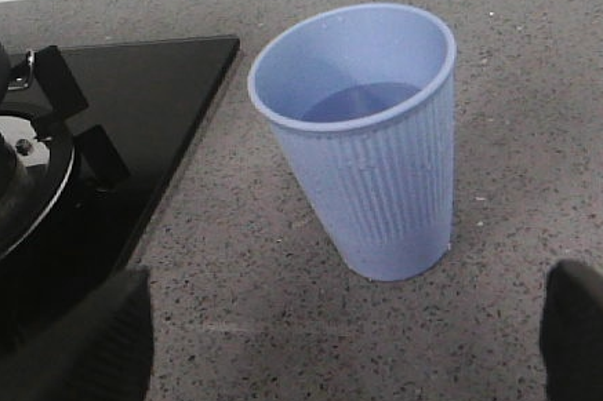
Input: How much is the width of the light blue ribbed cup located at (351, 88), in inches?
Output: 2.8 in
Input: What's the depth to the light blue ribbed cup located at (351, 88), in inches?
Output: 12.2 in
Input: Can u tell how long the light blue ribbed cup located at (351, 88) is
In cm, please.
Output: 11.6 cm
